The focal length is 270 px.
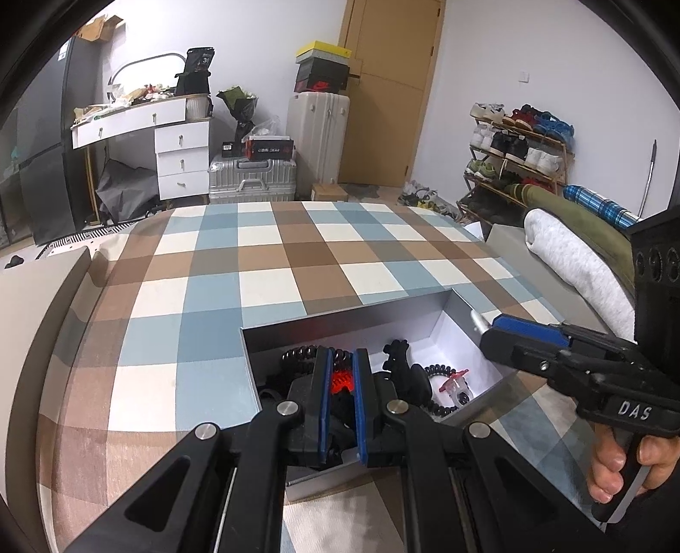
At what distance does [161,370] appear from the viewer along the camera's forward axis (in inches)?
6.87

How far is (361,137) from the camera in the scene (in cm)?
200.7

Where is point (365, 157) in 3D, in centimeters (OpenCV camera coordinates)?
(21.5, -103.4, 212.5)

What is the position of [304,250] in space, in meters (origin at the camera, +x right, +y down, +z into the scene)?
(-0.049, -0.036, 0.364)

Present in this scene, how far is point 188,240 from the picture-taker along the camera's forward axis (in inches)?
13.59

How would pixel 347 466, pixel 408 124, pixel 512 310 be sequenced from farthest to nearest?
pixel 408 124 > pixel 512 310 > pixel 347 466

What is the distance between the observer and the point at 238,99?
51.73 inches

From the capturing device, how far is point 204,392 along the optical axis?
170 millimetres

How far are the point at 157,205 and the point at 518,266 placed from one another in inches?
70.93

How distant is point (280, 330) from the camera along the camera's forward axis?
16.2 centimetres

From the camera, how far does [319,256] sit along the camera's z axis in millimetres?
358

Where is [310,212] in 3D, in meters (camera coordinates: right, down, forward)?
(-0.055, -0.118, 0.479)

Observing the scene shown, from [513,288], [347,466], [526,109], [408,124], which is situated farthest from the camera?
[408,124]

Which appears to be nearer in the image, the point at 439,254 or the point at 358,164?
the point at 439,254

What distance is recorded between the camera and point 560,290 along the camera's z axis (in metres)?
0.341

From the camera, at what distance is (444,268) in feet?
1.273

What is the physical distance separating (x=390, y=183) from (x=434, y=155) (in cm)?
51.0

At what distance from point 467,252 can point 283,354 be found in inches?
16.15

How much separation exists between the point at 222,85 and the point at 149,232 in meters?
1.697

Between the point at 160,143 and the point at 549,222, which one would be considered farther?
the point at 160,143

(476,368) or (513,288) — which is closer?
(476,368)

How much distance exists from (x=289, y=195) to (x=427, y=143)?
145.7 cm

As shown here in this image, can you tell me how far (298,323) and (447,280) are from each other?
0.877ft
